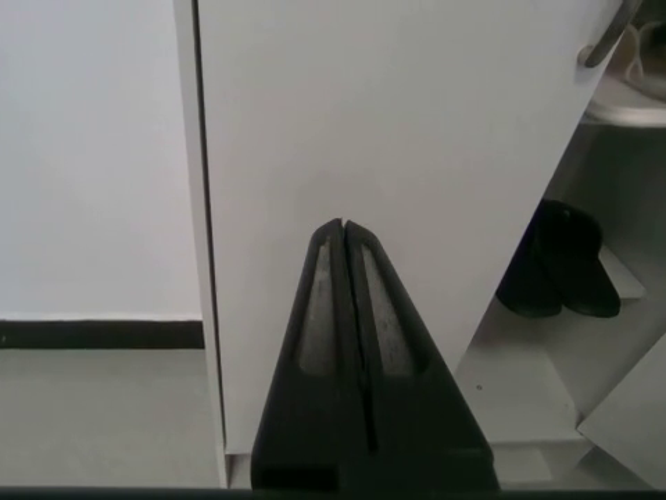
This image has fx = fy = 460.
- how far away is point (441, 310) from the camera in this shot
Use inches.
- 6.8 in.
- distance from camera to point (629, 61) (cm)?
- 18.5 cm.
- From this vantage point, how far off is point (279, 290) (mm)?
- 148 mm.
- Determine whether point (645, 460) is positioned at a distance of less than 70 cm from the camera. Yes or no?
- Yes.
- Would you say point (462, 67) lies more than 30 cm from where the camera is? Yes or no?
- No.
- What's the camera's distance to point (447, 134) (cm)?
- 12.3 cm.
